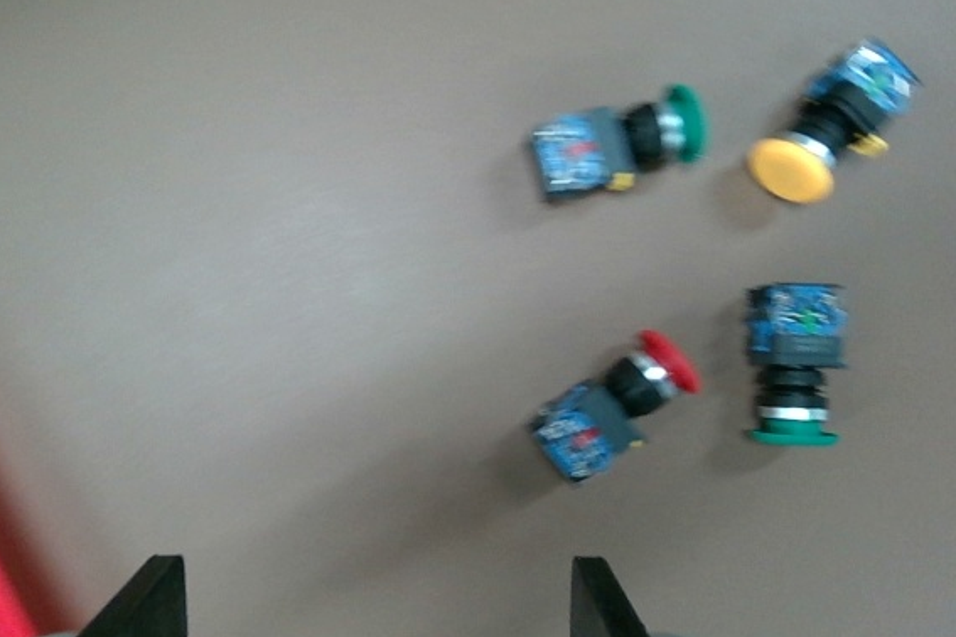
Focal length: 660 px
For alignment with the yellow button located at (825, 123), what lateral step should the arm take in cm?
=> Right: 20.2 cm.
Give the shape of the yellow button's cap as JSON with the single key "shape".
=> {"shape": "round"}
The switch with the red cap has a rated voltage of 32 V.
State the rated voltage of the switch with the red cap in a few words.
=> 32 V
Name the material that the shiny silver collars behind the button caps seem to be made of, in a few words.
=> Shiny metal
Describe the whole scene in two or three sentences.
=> Four push-button switches lie on a plain grey surface, mostly toward the right: two with green caps, one with a yellow cap and one with a red cap. Two dark gripper fingers reach in from the bottom edge, and a blurry red area shows at the lower left.
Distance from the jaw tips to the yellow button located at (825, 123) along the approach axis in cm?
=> 15.8 cm.
